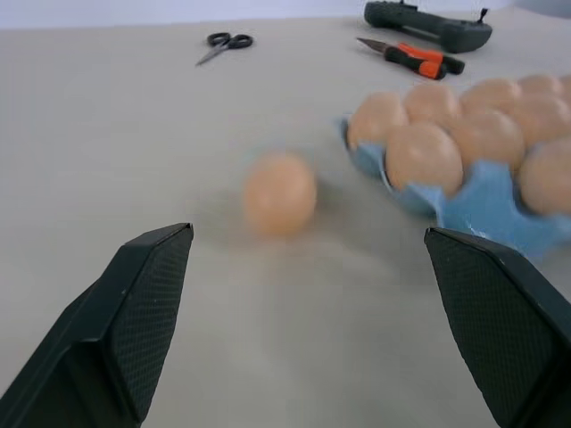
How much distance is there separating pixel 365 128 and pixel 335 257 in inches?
3.78

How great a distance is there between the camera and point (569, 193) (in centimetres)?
17.5

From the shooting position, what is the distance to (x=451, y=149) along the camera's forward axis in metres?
0.190

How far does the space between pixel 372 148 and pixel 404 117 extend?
0.114ft

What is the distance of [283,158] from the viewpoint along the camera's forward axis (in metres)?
0.188

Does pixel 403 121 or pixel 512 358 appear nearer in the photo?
pixel 512 358

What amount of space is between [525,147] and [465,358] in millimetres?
167

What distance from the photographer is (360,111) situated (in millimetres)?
241

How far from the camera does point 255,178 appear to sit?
18.0 centimetres

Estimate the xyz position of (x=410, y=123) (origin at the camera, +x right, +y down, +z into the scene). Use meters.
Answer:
(0.082, -0.060, 0.229)

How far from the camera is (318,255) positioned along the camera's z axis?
0.606 ft

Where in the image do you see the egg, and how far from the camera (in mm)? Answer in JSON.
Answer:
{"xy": [281, 193], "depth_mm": 173}

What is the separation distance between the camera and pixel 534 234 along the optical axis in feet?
0.553

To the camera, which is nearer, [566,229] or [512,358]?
[512,358]

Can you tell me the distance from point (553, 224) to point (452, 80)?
311 millimetres

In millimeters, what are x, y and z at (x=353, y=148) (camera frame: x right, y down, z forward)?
(47, -46, 242)

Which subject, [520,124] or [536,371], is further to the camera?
[520,124]

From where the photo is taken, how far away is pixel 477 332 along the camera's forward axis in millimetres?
76
